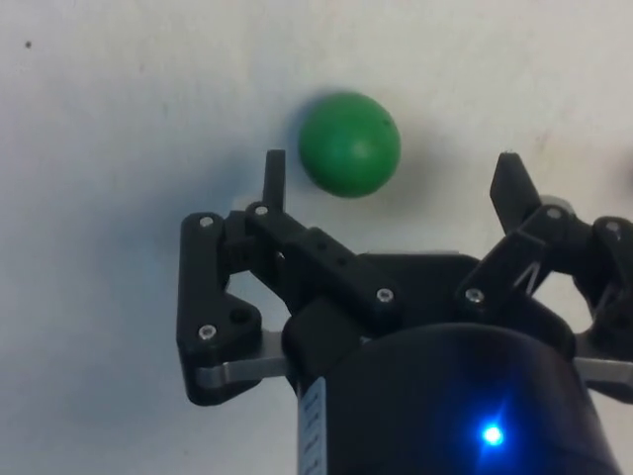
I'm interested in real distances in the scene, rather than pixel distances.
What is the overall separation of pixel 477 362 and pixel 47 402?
0.33 metres

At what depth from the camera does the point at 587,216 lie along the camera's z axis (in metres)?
0.32

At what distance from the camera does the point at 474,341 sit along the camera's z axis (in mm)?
118

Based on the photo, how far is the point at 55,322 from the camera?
328 mm

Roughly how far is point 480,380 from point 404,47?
0.591 ft

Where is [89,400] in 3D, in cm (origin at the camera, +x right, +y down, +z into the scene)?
(-14.0, 9.3, 37.1)

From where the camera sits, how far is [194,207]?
29.2cm

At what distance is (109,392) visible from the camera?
36.9 cm

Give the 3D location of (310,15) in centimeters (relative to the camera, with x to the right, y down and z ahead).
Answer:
(-0.3, -9.3, 24.2)

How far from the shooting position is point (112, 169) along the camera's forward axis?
0.900 feet

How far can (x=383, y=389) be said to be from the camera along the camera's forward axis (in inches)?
4.41

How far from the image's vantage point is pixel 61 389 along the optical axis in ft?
1.19

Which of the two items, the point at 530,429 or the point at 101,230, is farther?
the point at 101,230

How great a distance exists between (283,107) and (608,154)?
0.16 metres

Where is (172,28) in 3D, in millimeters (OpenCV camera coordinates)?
(-57, -87, 239)

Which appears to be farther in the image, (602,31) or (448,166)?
(448,166)

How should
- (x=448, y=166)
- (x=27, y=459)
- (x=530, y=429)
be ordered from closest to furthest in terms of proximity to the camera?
(x=530, y=429) < (x=448, y=166) < (x=27, y=459)

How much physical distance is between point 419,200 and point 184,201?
0.383ft

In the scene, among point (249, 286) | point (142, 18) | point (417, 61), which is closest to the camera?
point (142, 18)

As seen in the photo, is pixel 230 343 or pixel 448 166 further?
pixel 448 166

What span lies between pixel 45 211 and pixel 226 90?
105 millimetres

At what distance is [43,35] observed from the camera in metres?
0.23
